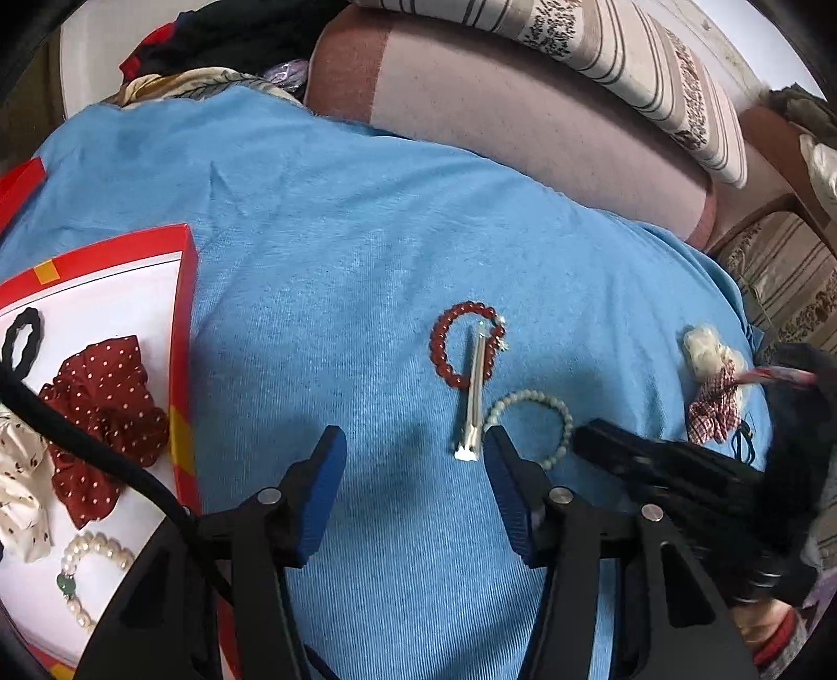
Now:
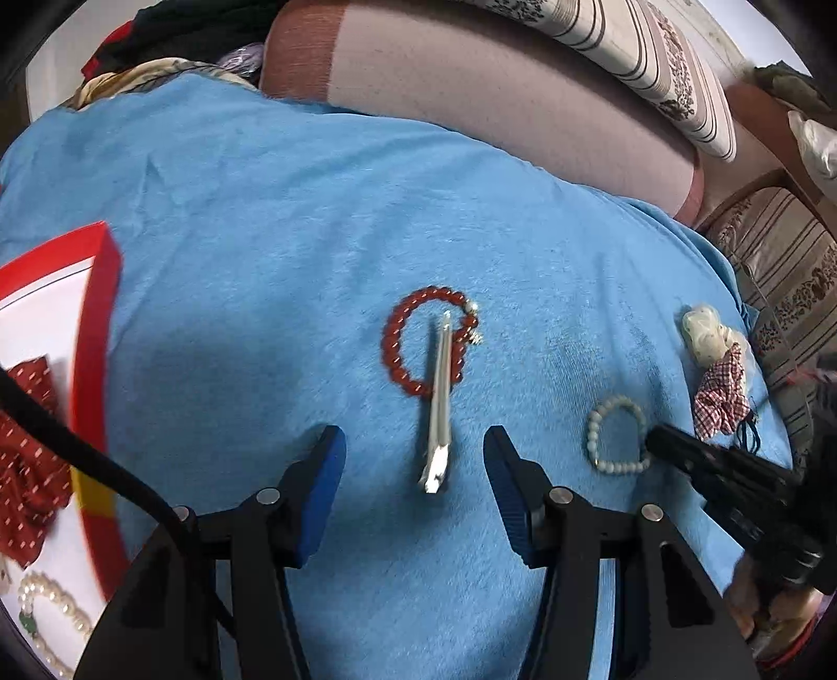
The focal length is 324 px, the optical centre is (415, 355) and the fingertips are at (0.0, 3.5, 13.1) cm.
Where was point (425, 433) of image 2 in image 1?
[462, 417]
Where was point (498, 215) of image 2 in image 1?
[523, 240]
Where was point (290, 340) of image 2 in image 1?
[358, 337]
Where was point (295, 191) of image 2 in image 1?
[352, 211]
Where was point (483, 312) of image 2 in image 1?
[509, 324]
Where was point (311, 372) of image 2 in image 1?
[376, 362]
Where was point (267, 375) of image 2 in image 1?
[340, 364]
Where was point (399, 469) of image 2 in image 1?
[439, 444]
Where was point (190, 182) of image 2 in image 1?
[255, 195]
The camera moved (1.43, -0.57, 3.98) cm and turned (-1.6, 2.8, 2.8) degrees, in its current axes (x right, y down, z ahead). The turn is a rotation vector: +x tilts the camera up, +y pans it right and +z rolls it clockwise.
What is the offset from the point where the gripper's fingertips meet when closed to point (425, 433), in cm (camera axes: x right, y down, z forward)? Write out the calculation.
Match in image 1: (462, 417)
Lens distortion: small
With the camera's turn undone = (462, 417) rotated by (1.6, -2.8, -2.8) degrees = (448, 405)
Shift in y = 405 − 433 = -28 px
Pixels from centre = 405 − 355 = 50 px
Depth = (focal length × move down − pixels from centre × move ahead) ÷ shift = (324 × (-0.57) − 50 × 3.98) ÷ (-28) = (-184.68 − 199) ÷ (-28) = -383.68 ÷ (-28) = 13.7 cm
Right of the camera = (x − centre x) × depth ÷ focal length = (425 − 415) × 13.7 ÷ 324 = 0.4 cm
Down from the camera = (y − centre y) × depth ÷ focal length = (433 − 355) × 13.7 ÷ 324 = 3.3 cm
From the fingertips = (right, down, depth) − fingertips = (0.4, 3.3, 13.7) − (0.0, 3.5, 13.1) = (0.4, -0.2, 0.6) cm
Is that point where the fingertips would close? maybe
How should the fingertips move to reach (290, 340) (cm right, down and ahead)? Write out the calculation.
Match in image 1: (358, 337)
Lens distortion: too large to triangulate
Depth ≈ 13.8 cm
Right of the camera ≈ -5.6 cm
Down from the camera ≈ -0.7 cm
From the fingertips = (right, down, depth) − fingertips = (-5.6, -0.7, 13.8) − (0.0, 3.5, 13.1) = (-5.6, -4.2, 0.7) cm
Is that point where the fingertips would close? no
